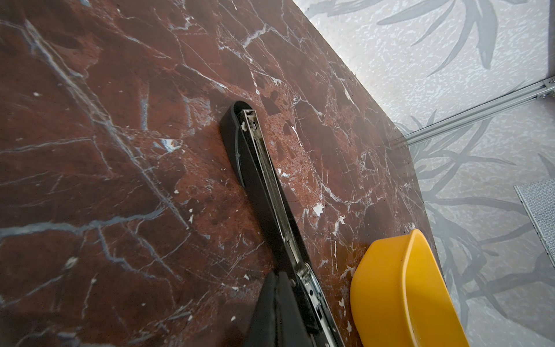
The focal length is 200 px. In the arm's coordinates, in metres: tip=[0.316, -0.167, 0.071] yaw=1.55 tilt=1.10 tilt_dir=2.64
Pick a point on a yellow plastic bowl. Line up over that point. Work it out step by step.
Yellow plastic bowl: pixel (401, 305)
Where the gripper would land: (214, 281)
Error right in the image ≈ 0.155 m
Error up in the image ≈ -0.021 m
Image right, in the arm's axes = (cos(yaw), sin(yaw)) = (cos(1.55), sin(1.55)) = (0.021, 1.000)
Image up, in the arm's axes = (-sin(yaw), cos(yaw)) = (-1.000, 0.021)
Move = error right × image right + error up × image up = 0.155 × (0.021, 1.000) + (-0.021) × (-1.000, 0.021) = (0.024, 0.155) m
Goal = tip + move = (0.316, -0.167) + (0.024, 0.155) = (0.340, -0.012) m
Distance to move = √(0.024² + 0.155²) = 0.157 m
Already lined up (within 0.02 m)? 0.157 ≥ 0.02, so no
